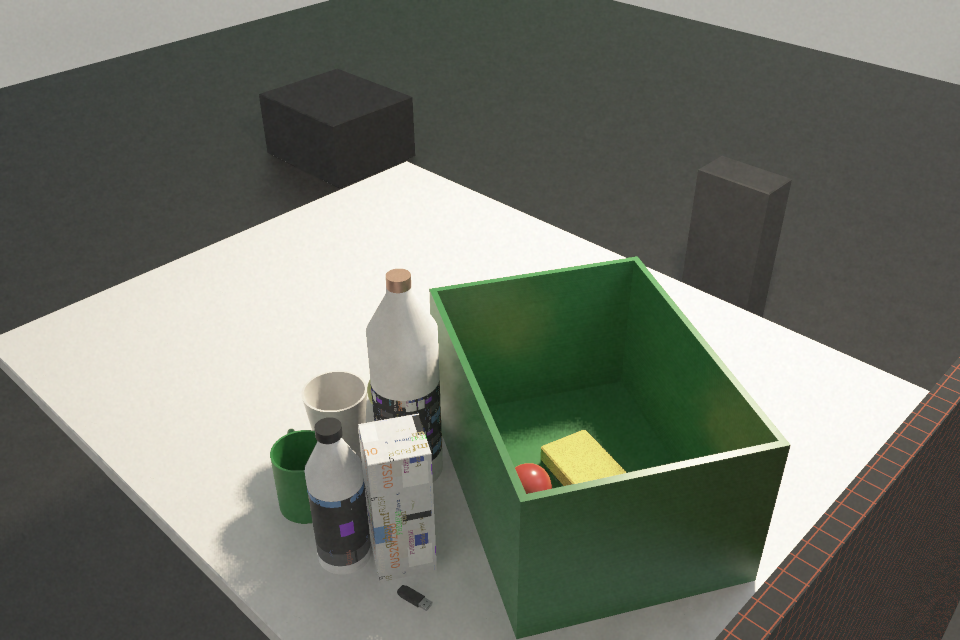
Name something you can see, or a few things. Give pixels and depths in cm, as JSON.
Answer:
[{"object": "bottle", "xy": [337, 501], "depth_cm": 102.8}]

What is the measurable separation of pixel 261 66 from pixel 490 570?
4575 millimetres

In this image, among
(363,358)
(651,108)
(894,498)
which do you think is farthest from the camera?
(651,108)

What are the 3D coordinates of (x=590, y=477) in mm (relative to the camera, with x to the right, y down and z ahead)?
(144, 205, 1185)

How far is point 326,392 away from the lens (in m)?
1.250

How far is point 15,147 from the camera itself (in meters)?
4.268

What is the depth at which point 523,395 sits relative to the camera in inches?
53.36

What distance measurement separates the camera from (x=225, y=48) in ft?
17.724

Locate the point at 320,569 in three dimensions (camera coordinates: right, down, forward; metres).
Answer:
(-0.194, 0.303, 1.106)

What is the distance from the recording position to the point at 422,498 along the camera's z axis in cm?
102.8

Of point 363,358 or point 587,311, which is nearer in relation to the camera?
point 587,311

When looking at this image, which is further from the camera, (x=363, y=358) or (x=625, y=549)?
(x=363, y=358)

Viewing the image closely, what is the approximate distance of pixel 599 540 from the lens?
96.5cm

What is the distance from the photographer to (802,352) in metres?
1.457

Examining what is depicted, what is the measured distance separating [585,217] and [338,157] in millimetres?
1068

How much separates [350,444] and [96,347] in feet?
1.739

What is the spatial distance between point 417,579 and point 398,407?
20.8 cm

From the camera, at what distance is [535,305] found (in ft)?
4.155
